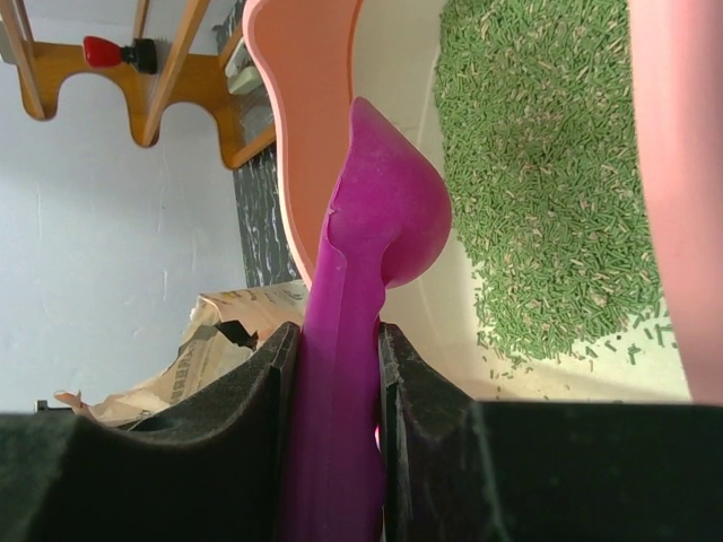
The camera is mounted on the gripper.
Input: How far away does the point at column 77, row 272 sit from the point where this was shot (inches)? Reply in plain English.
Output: Its depth is about 33.6 inches.
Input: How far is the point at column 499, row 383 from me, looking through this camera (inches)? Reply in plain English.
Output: Depth: 14.1 inches.
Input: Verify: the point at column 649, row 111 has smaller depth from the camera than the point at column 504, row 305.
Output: Yes.
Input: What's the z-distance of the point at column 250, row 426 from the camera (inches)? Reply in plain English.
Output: The depth is 3.0 inches.
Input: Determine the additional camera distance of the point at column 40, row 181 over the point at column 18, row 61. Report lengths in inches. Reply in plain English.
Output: Something like 10.1 inches.
